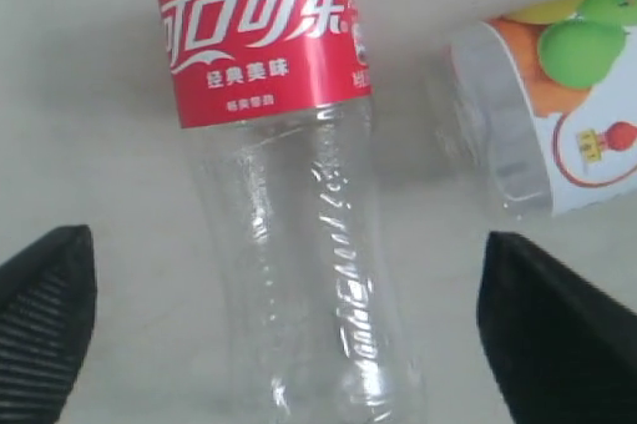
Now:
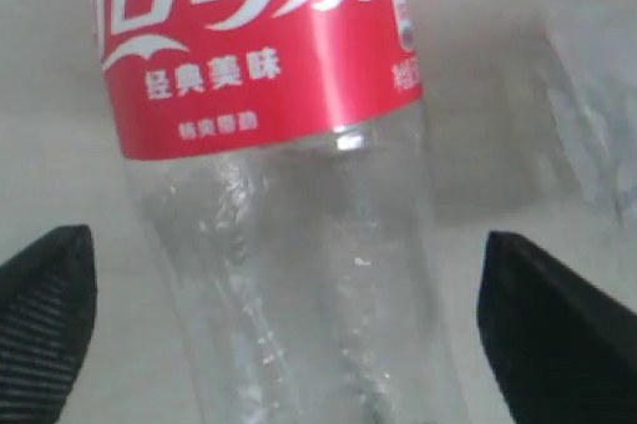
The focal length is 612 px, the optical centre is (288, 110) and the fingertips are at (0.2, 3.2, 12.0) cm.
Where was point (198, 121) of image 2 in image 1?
[239, 100]
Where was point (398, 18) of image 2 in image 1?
[356, 44]
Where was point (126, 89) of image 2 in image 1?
[192, 82]
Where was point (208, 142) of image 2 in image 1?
[245, 112]
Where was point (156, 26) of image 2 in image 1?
[215, 45]
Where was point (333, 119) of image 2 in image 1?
[316, 100]
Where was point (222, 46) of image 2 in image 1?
[254, 57]
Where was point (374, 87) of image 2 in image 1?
[341, 84]
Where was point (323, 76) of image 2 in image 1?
[311, 75]
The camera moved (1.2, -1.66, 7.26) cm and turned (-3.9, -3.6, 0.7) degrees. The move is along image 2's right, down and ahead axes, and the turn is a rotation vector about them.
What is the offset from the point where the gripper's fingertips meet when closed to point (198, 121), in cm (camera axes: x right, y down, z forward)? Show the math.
Same point in image 1: (239, 100)
Lens distortion: small
Corrected for the turn = (239, 100) rotated by (3.9, 3.6, -0.7) degrees = (277, 59)
Disparity in x = 277 - 198 = 79 px
Pixels from centre = 277 - 288 = -11 px
Depth = (focal length * move right - pixels from centre * move ahead) / disparity = (612 * 1.2 - (-11) * 7.26) / 79 = (734.4 - (-79.86)) / 79 = 814.26 / 79 = 10.3 cm
Right of the camera = (x - centre x) * depth / focal length = (198 - 288) * 10.3 / 612 = -1.5 cm
Down from the camera = (y - centre y) * depth / focal length = (121 - 110) * 10.3 / 612 = 0.2 cm
From the fingertips = (right, down, depth) - fingertips = (-1.5, 0.2, 10.3) - (0.2, 3.2, 12.0) = (-1.7, -3.0, -1.7) cm
Between the fingers? no
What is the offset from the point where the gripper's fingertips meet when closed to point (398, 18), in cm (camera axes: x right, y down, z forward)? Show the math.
Same point in image 1: (356, 44)
Lens distortion: small, but the point shifts too little to triangulate reliably
Depth by eye ~ 11.2 cm
Right of the camera = (x - centre x) * depth / focal length = (398 - 288) * 11.2 / 612 = 2.0 cm
Down from the camera = (y - centre y) * depth / focal length = (18 - 110) * 11.2 / 612 = -1.7 cm
From the fingertips = (right, down, depth) - fingertips = (2.0, -1.7, 11.2) - (0.2, 3.2, 12.0) = (1.8, -4.9, -0.8) cm
Between the fingers? no
